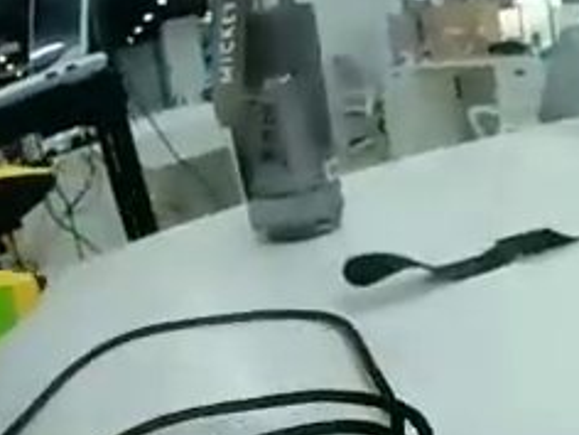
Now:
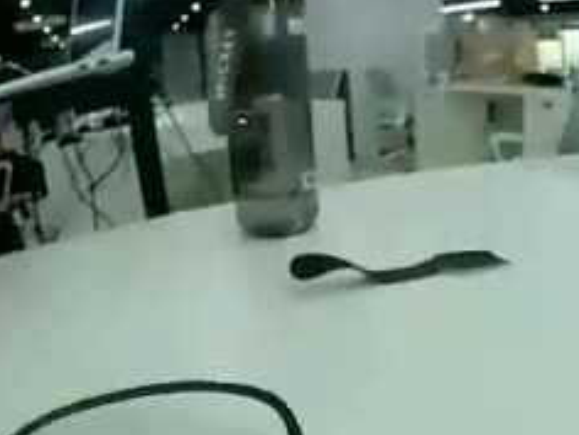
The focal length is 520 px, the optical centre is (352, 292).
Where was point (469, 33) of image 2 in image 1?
[427, 10]
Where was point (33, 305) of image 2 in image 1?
[32, 354]
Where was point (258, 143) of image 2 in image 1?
[267, 135]
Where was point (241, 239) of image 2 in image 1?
[261, 247]
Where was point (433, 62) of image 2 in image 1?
[396, 42]
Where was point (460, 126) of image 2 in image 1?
[430, 105]
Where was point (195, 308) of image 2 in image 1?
[235, 334]
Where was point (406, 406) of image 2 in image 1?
[548, 428]
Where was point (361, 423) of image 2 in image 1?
out of view
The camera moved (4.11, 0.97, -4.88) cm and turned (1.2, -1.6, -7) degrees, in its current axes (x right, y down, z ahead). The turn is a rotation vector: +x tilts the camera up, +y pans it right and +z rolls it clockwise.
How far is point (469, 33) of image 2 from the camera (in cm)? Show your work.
In image 1: (427, 10)
Lens distortion: too large to triangulate
Estimated depth ≈ 379.6 cm
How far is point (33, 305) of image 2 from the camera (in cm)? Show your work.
In image 1: (32, 354)
Lens distortion: too large to triangulate
Estimated depth ≈ 32.2 cm
